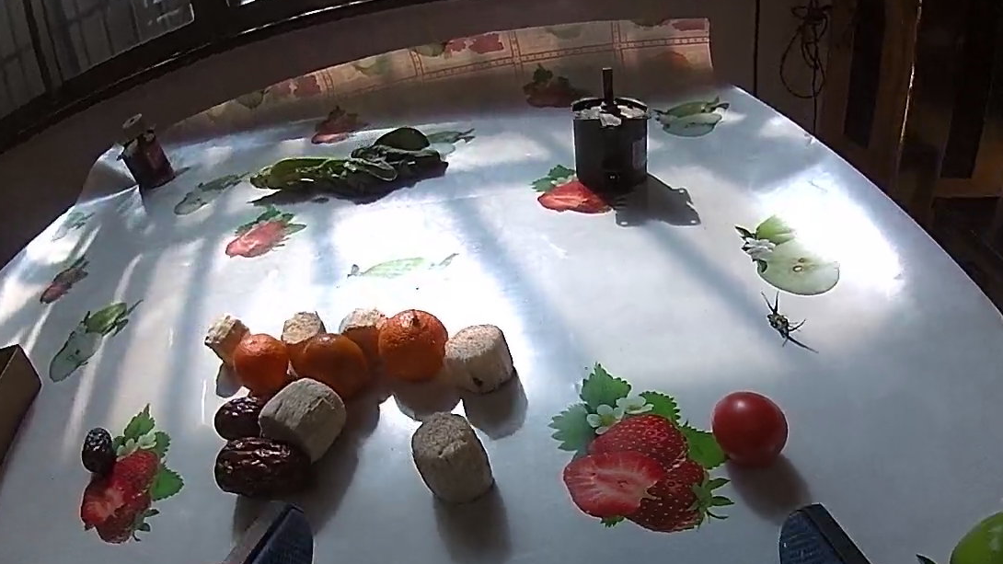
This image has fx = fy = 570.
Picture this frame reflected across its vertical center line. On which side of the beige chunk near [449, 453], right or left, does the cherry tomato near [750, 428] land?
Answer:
Left
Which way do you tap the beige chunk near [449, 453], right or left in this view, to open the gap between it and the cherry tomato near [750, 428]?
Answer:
Left
